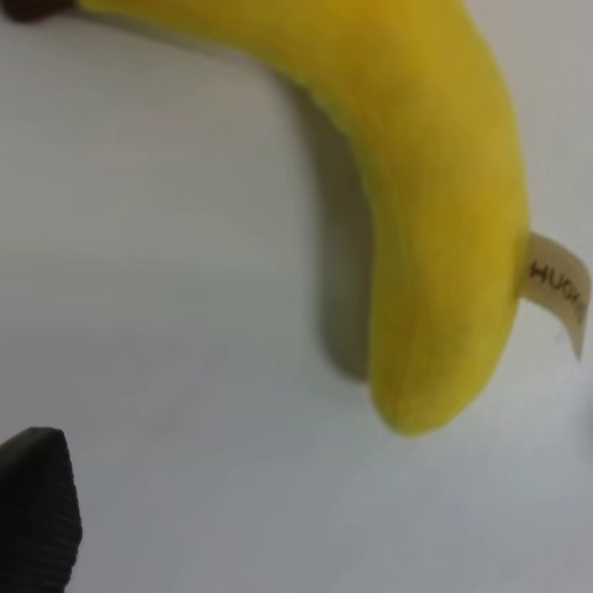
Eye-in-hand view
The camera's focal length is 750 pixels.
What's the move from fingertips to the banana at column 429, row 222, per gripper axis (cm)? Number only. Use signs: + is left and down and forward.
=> -1.6, -1.4, +8.6
